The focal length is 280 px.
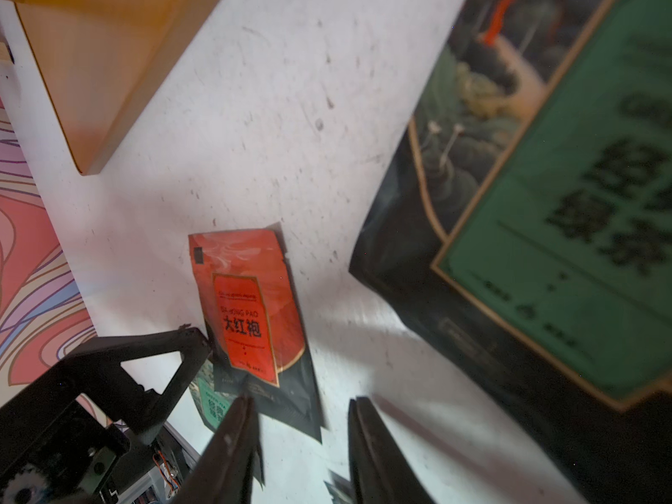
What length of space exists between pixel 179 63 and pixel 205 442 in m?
0.29

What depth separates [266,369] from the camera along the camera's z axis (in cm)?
13.7

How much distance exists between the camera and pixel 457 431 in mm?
87

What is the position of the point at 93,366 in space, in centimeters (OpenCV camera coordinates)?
(-13.3, 5.8, 14.2)

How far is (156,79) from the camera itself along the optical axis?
11.7 centimetres

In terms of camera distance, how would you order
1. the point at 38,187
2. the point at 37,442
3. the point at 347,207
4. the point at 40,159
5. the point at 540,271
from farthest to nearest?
the point at 38,187 > the point at 40,159 > the point at 37,442 > the point at 347,207 > the point at 540,271

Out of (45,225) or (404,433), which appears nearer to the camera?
(404,433)

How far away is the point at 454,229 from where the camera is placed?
0.07 m

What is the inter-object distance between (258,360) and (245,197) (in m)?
0.08

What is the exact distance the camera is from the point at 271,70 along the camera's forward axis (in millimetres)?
84

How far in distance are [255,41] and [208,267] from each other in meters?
0.10

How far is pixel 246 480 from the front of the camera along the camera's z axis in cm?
8.1

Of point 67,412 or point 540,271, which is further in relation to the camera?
point 67,412

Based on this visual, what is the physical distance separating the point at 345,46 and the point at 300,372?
11.1cm

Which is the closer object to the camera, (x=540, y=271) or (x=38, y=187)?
(x=540, y=271)

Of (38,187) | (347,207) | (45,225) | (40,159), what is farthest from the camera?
(45,225)

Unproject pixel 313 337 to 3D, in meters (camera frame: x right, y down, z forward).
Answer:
(-0.009, 0.032, 0.114)

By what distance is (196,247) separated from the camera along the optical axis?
0.15 metres

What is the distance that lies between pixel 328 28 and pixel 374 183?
0.04m

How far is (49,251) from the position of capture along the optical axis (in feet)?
1.67

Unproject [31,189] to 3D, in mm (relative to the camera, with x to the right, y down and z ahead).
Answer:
(-588, -113, 490)

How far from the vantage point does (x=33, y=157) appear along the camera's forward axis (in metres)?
0.40

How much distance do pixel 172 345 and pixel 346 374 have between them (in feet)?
0.32
